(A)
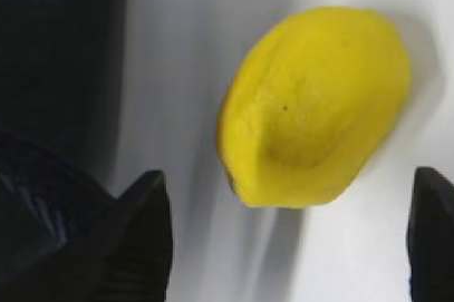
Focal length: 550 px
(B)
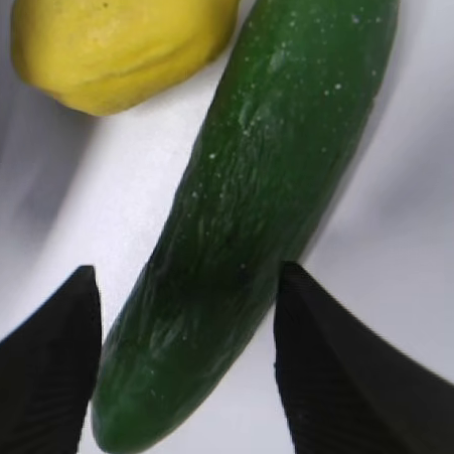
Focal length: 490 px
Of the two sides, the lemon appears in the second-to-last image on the right.
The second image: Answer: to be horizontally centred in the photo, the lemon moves right.
